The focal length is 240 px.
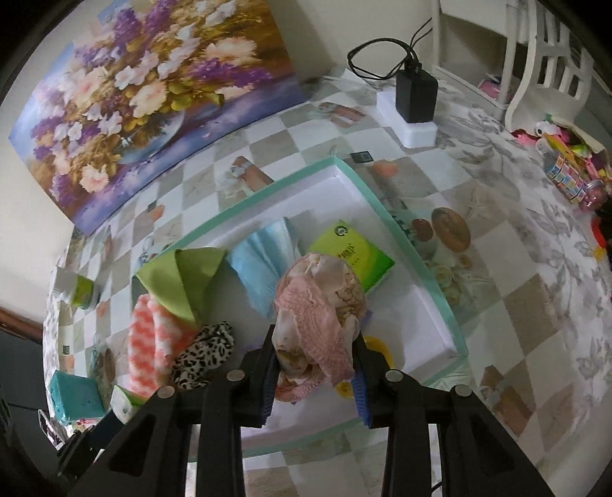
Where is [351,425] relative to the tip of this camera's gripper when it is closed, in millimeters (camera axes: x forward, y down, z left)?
(14, 78, -29)

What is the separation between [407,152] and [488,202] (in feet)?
0.384

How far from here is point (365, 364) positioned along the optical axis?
0.085m

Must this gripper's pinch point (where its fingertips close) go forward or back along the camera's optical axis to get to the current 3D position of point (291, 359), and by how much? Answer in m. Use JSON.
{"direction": "back", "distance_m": 0.036}

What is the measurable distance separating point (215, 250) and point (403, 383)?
20.5cm

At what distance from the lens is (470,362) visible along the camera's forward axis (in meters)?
0.159

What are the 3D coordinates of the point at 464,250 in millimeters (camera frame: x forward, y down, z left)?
(195, -18, -152)

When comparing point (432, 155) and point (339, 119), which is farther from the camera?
point (339, 119)

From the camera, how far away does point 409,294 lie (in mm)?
191

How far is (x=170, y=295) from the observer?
0.175 metres

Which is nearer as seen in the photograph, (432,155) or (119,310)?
(432,155)

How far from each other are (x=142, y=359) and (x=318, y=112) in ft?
1.319

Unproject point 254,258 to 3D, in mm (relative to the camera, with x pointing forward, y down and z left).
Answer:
(207, -10, 49)

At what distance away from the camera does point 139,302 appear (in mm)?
209

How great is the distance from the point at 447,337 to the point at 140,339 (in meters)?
0.277

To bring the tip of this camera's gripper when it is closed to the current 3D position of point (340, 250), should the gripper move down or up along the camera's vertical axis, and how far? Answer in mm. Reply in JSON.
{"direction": "up", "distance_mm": 52}

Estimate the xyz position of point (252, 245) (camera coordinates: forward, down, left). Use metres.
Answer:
(0.217, -0.023, 0.054)

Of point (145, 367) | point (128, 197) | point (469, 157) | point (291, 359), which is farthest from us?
point (128, 197)

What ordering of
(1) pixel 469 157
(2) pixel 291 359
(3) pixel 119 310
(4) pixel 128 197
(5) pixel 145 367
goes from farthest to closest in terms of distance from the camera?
(4) pixel 128 197
(3) pixel 119 310
(1) pixel 469 157
(5) pixel 145 367
(2) pixel 291 359

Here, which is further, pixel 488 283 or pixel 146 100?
pixel 146 100

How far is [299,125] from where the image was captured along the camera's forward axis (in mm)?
306

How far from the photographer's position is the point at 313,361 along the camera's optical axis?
0.299ft

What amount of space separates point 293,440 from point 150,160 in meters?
0.480

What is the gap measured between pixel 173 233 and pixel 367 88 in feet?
1.315

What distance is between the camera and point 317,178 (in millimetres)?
247

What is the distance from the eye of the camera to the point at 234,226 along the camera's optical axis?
25.4 centimetres

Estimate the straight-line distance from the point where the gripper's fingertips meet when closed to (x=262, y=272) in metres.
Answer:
0.085
